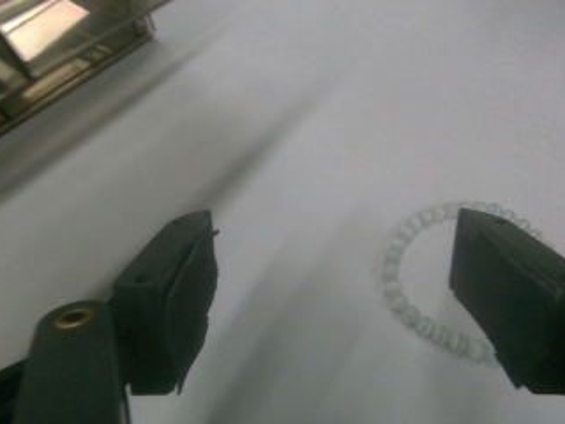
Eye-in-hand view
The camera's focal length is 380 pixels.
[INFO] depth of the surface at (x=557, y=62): 20 centimeters
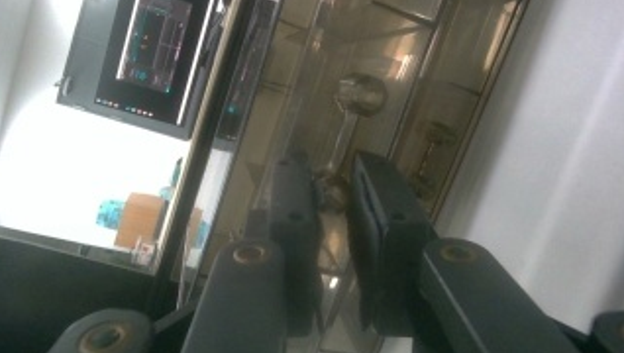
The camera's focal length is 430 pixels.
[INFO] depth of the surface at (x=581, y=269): 14 centimeters
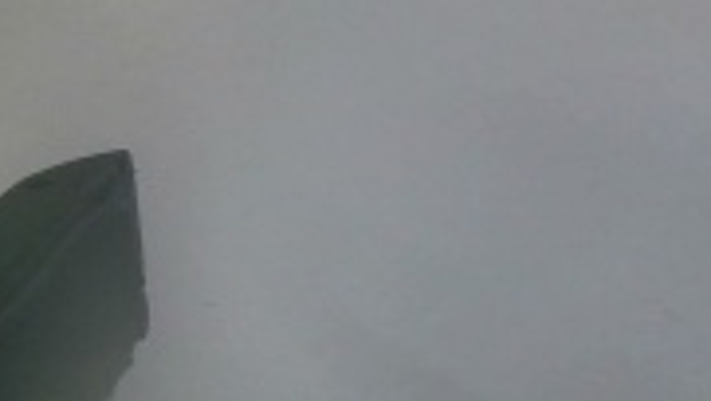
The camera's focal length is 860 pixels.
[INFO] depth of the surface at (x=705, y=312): 15 centimeters
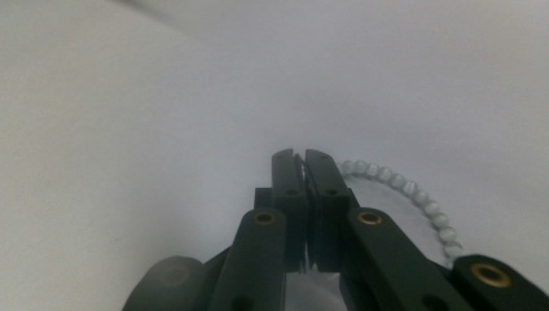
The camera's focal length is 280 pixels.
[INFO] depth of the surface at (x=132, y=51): 18 centimeters
